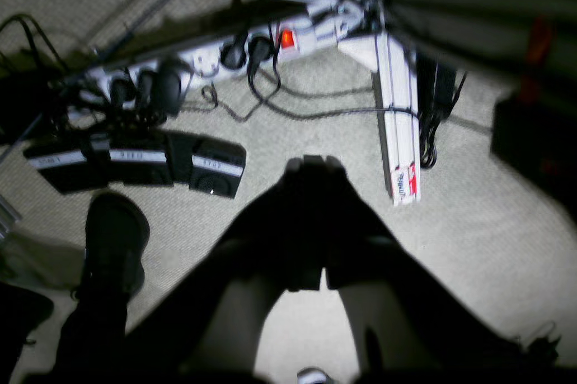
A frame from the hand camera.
length the black shoe seen at (116, 225) please
(a) 7 inches (b) 10 inches
a

